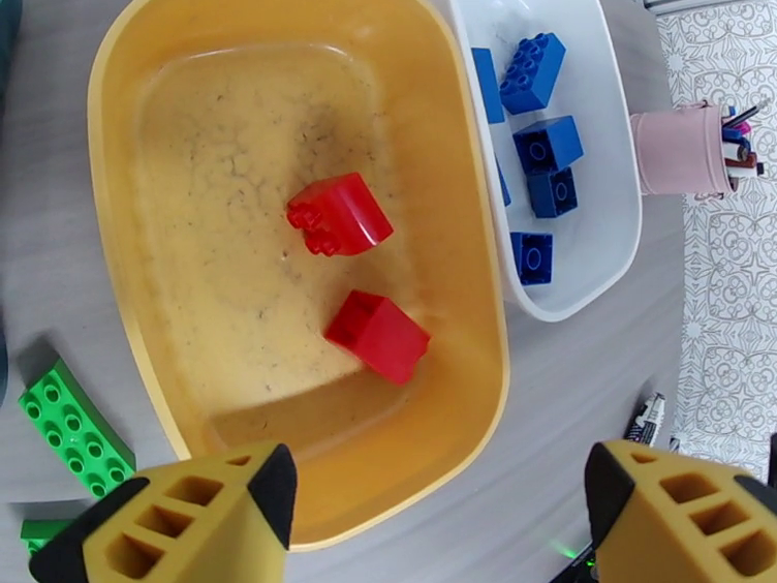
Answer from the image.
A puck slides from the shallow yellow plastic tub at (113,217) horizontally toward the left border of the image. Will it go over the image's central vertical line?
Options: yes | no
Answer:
no
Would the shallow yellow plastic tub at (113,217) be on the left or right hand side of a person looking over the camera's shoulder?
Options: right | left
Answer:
left
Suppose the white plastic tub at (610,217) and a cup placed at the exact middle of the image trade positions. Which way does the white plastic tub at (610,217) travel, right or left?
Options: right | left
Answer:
left
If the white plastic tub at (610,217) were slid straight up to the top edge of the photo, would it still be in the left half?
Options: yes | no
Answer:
no
